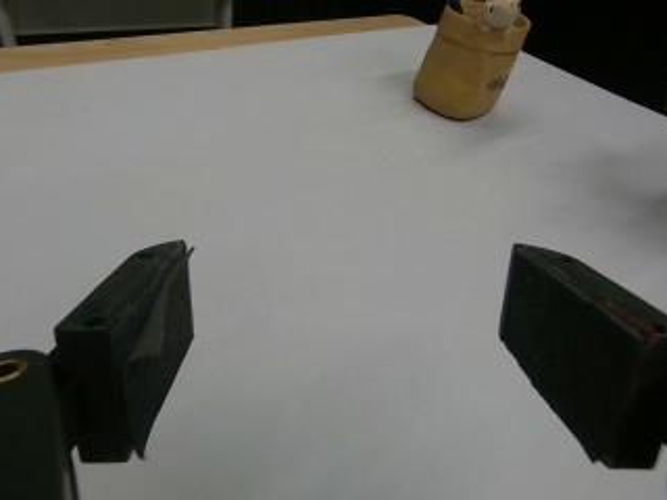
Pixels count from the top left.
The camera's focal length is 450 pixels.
Work out whether pixel (522,348) or pixel (611,411) is the more distant one.
A. pixel (611,411) B. pixel (522,348)
B
Estimate how far pixel (374,207) lies from pixel (103,426) in the physical scene.
A. 358 millimetres B. 159 millimetres C. 239 millimetres
C
What depth would a depth sensor at the camera report for pixel (157,444)?
A. 729 millimetres B. 341 millimetres C. 159 millimetres
C
Tell me how far it is between pixel (336,342) and pixel (157,444).
A. 87 millimetres B. 49 millimetres
A
